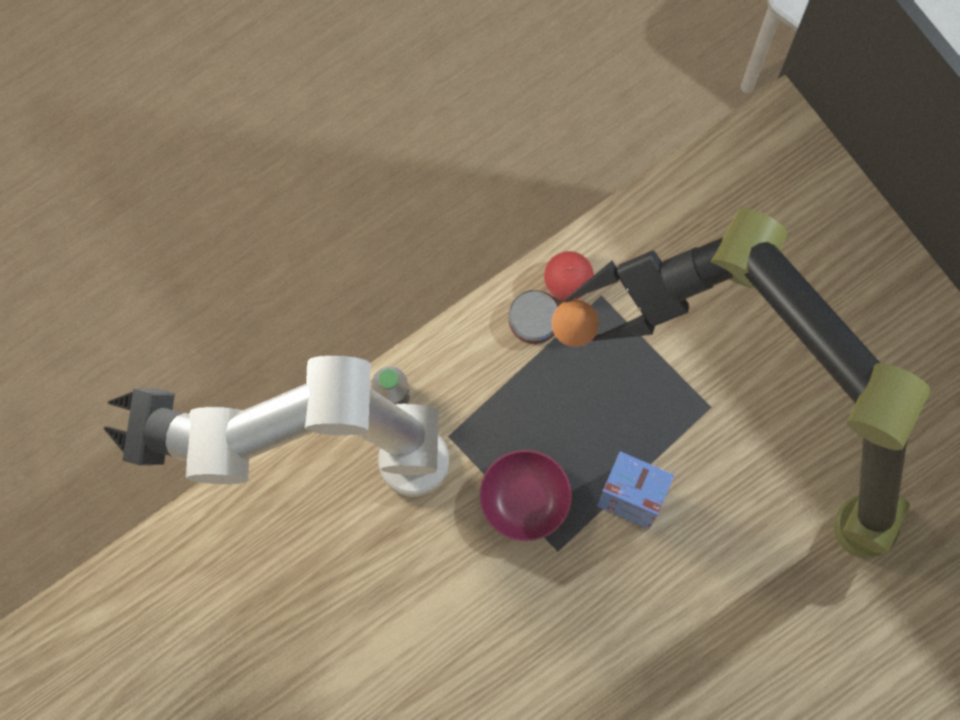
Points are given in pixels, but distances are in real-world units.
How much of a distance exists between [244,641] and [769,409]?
0.918 metres

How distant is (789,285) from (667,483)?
510 mm

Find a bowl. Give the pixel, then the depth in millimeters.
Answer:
(525,495), 3160 millimeters

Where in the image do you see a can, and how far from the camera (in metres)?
[532, 316], 3.195 metres

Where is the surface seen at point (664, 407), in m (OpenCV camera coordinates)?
(0.299, 0.077, 3.196)

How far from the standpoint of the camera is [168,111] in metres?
4.194

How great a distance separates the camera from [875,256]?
128.07 inches

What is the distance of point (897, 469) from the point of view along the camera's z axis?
8.807 ft

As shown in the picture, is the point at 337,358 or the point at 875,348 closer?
the point at 337,358

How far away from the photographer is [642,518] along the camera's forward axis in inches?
121.52

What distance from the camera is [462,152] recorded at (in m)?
4.172

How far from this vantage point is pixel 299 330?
4.086 meters

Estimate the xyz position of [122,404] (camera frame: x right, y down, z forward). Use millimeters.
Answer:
(-515, 64, 2848)

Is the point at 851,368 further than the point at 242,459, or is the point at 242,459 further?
the point at 242,459

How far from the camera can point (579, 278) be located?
124.90 inches

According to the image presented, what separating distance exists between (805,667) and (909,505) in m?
0.304

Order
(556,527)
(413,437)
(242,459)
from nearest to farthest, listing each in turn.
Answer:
(242,459) < (413,437) < (556,527)

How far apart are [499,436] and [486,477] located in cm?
8.3

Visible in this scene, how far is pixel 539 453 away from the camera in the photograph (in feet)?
10.303
